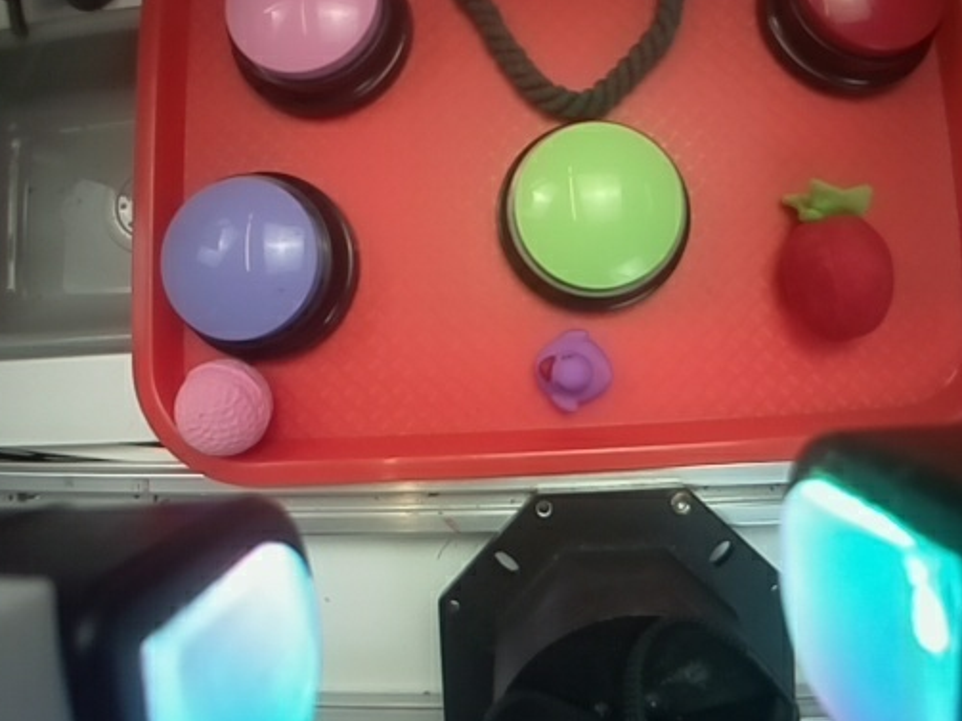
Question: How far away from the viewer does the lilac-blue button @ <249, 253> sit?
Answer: roughly 26 cm

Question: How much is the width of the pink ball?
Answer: roughly 4 cm

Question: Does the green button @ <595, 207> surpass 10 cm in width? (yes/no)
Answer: no

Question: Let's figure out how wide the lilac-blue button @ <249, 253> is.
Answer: roughly 8 cm

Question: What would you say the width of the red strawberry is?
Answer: roughly 5 cm

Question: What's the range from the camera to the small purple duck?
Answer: roughly 29 cm

